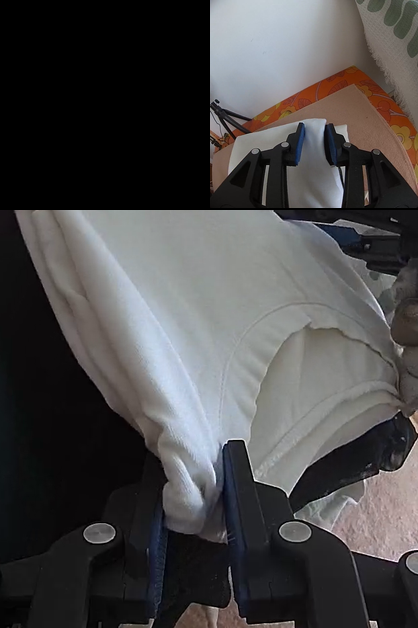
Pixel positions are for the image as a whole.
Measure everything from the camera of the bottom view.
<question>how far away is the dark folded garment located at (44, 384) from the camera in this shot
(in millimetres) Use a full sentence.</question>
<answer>The camera sees the dark folded garment located at (44, 384) at a depth of 135 millimetres.</answer>
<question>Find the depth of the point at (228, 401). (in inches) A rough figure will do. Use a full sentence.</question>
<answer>Looking through the camera, the point at (228, 401) is about 5 inches away.</answer>
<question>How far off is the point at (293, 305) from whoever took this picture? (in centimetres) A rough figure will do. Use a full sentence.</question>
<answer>The camera is separated from the point at (293, 305) by 18 centimetres.</answer>
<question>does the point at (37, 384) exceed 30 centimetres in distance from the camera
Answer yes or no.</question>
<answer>No.</answer>
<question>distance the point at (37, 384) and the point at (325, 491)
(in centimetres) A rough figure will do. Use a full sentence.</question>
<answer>The vector from the point at (37, 384) to the point at (325, 491) has a length of 14 centimetres.</answer>
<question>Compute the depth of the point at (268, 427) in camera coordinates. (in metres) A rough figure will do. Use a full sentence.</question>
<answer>Seen from the camera, the point at (268, 427) lies at a depth of 0.15 metres.</answer>
